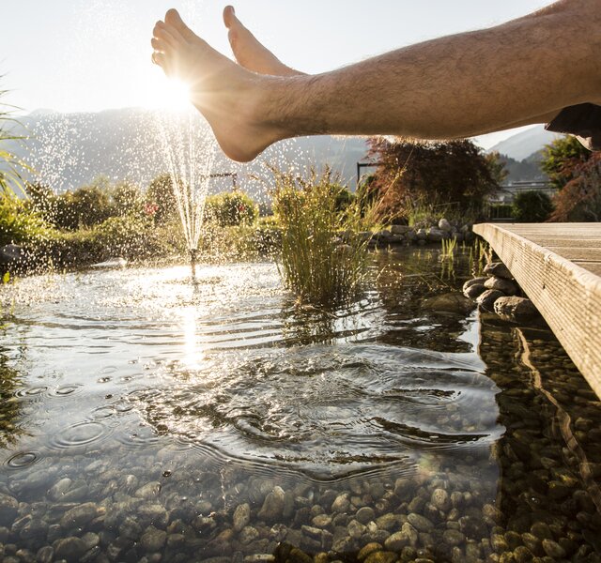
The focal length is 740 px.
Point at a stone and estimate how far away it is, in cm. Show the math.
Pixel: (449, 303)
Edge pixels: (423, 302), (474, 305)
Size in the image = √((474 − 423)² + (305 − 302)²) = 51 px
Real size ≈ 29.1 cm
Depth = focal length × real size / size in the image = 740 × 29.1 / 51 = 422.2 cm
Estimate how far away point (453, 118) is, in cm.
200.6
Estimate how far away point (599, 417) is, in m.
2.485
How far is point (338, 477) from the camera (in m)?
2.201
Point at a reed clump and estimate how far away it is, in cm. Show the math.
Pixel: (319, 238)
Edge pixels: (303, 177), (337, 306)
Size in the image = √((337 − 303)² + (306 − 177)²) = 133 px
Real size ≈ 77.1 cm
Depth = focal length × real size / size in the image = 740 × 77.1 / 133 = 429.0 cm
